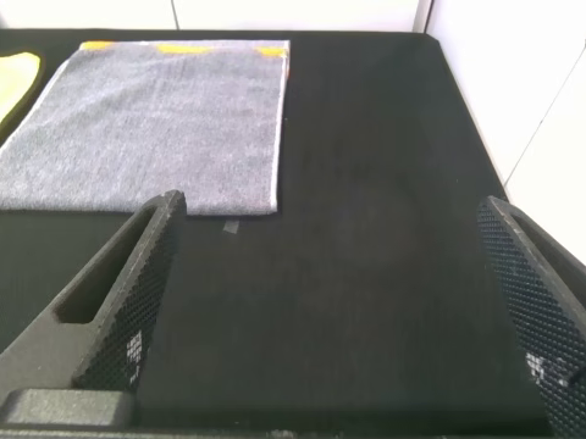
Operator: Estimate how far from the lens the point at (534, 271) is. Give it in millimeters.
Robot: 92 mm from the camera.
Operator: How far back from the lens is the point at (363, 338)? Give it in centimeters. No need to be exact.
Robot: The camera is 32 cm from the point at (363, 338).
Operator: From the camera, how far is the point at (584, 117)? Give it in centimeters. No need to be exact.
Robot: The depth is 33 cm.
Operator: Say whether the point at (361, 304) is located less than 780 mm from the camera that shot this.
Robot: Yes.
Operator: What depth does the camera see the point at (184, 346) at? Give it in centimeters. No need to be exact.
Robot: About 32 cm.
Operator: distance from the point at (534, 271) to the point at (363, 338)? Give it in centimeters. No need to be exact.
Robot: About 25 cm.
